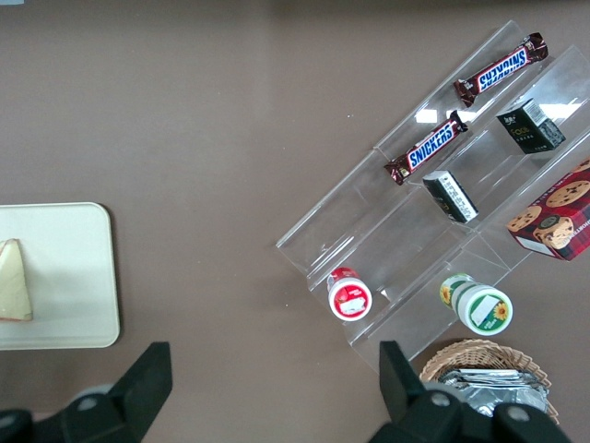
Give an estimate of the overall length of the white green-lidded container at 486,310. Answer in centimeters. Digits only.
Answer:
8.3
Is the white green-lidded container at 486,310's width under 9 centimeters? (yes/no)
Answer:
yes
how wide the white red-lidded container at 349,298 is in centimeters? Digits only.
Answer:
5.0
